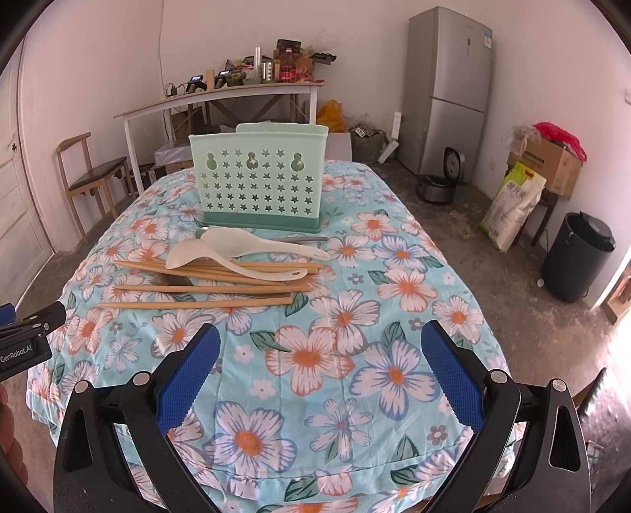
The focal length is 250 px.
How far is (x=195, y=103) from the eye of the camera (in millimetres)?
1642

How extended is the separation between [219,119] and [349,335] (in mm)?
2375

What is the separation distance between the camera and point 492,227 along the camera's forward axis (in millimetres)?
1179

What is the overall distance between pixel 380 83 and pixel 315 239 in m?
2.313

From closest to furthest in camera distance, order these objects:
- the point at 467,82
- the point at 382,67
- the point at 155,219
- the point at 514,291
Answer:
the point at 155,219
the point at 514,291
the point at 467,82
the point at 382,67

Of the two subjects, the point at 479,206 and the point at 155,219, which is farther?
the point at 479,206

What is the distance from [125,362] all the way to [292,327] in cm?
16.8

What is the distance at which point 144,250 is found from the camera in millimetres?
276

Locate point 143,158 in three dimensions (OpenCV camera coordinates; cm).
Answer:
(-159.3, -90.2, 175.1)

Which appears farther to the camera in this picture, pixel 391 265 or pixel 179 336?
pixel 391 265

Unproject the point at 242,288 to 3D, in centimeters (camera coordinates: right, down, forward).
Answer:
(-7.5, 3.3, 24.6)

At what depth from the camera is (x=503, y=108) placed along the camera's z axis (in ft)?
4.347

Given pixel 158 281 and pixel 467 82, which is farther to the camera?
pixel 467 82

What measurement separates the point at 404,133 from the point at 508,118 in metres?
1.012

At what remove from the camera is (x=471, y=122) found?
5.130ft

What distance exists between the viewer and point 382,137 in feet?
6.587

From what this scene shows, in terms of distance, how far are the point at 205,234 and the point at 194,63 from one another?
247.8 centimetres

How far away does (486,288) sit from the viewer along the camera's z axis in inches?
36.84

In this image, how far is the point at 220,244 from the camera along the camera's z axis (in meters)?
0.308

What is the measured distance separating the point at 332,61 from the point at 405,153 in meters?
1.093

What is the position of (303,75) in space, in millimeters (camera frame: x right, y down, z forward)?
(-99, -1346, 1491)

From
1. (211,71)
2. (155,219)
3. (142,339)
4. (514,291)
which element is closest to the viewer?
(142,339)

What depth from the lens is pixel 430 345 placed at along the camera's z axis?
9.2cm
